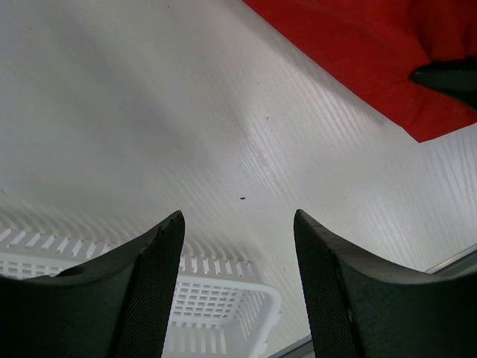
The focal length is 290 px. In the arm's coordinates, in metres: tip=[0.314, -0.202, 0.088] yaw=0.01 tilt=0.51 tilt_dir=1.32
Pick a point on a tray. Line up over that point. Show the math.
Tray: at (216, 306)
Going straight down, the gripper lands at: (223, 167)
Error right in the image ≈ -0.010 m
Error up in the image ≈ -0.141 m
Image right, in the arm's axes = (cos(yaw), sin(yaw)) = (cos(0.01), sin(0.01)) = (1.000, 0.010)
Image up, in the arm's axes = (-sin(yaw), cos(yaw)) = (-0.010, 1.000)
Move = error right × image right + error up × image up = -0.010 × (1.000, 0.010) + (-0.141) × (-0.010, 1.000) = (-0.009, -0.141) m
New position = tip + move = (0.314, -0.202) + (-0.009, -0.141) = (0.305, -0.343) m
Length of the move = √((-0.009)² + (-0.141)²) = 0.141 m
Lined up already (within 0.02 m)? 0.141 ≥ 0.02, so no
